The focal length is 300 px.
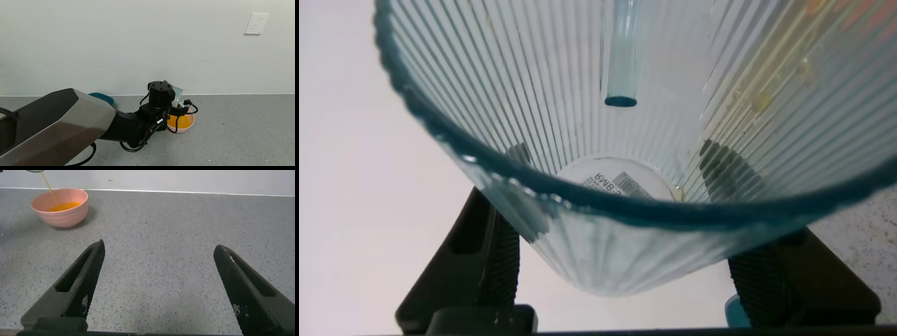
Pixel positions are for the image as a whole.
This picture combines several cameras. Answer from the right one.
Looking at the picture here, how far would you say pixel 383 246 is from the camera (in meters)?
0.440

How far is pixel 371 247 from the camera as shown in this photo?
439 millimetres

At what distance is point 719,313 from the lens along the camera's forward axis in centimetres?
55.2

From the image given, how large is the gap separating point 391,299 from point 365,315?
47 millimetres

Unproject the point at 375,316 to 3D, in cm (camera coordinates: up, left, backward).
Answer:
(-23.2, 33.6, -46.2)

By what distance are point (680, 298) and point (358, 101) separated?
0.583 metres

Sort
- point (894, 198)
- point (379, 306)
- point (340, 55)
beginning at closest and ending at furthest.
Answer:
point (894, 198) → point (340, 55) → point (379, 306)

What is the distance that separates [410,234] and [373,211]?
0.058 meters

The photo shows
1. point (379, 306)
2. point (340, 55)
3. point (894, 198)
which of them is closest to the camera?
point (894, 198)

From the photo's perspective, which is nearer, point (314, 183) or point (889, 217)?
point (889, 217)

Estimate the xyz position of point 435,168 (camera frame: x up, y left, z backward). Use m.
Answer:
(-0.002, 0.224, -0.428)

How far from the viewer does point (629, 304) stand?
519mm

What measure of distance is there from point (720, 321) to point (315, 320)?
0.667 metres

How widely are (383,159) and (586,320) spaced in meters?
0.405

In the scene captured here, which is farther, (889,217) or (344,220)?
(344,220)

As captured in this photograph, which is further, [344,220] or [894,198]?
[344,220]

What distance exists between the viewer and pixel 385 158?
16.38 inches

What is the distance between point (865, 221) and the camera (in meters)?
0.247

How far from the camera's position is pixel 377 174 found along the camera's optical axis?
41.9cm

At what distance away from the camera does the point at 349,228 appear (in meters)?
0.429

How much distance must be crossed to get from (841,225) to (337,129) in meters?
0.596

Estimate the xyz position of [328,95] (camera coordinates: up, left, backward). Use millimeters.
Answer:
(94, 347, -393)

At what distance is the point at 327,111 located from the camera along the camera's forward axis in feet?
1.299
